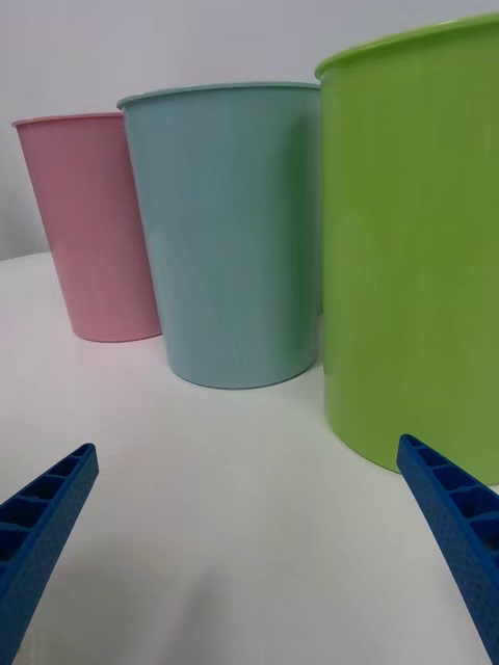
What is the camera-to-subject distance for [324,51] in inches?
19.85

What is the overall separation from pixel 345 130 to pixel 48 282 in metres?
0.646

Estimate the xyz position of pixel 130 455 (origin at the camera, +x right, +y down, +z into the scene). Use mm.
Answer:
(-78, 82, 278)

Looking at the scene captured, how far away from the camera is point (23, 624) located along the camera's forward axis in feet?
0.270

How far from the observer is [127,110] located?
11.50 inches

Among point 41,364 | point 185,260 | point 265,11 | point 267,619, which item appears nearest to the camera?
point 267,619

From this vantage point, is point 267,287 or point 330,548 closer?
point 330,548

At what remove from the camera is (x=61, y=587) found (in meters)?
0.193

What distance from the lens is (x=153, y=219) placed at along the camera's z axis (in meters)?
0.315

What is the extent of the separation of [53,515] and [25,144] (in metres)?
0.403

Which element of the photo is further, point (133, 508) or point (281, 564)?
point (133, 508)

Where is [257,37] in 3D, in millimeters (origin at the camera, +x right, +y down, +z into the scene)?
(16, -394, 533)

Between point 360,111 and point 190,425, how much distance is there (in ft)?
0.750

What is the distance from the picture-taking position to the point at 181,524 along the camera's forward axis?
22.3 centimetres

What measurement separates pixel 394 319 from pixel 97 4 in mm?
712

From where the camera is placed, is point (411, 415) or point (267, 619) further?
point (411, 415)

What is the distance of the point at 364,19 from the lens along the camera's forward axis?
1.559 feet

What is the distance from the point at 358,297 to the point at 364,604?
14.7 cm

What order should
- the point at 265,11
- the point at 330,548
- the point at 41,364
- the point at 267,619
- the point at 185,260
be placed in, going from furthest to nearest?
1. the point at 265,11
2. the point at 41,364
3. the point at 185,260
4. the point at 330,548
5. the point at 267,619

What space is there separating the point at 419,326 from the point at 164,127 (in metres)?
0.205

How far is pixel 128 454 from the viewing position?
27.9cm

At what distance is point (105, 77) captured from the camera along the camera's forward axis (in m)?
0.662

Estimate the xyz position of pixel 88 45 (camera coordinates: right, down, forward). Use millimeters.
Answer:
(-254, -472, 655)
